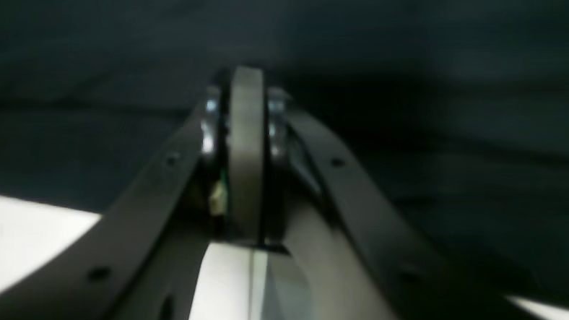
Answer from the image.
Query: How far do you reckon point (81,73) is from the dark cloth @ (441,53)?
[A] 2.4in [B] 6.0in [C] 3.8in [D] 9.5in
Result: B
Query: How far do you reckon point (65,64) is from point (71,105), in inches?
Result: 0.8in
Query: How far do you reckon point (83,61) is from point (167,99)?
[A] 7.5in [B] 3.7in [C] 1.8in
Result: C
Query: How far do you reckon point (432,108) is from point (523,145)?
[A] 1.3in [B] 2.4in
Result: A
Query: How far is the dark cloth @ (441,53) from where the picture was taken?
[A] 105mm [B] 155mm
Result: B
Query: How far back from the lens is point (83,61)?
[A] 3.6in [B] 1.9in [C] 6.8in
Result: C
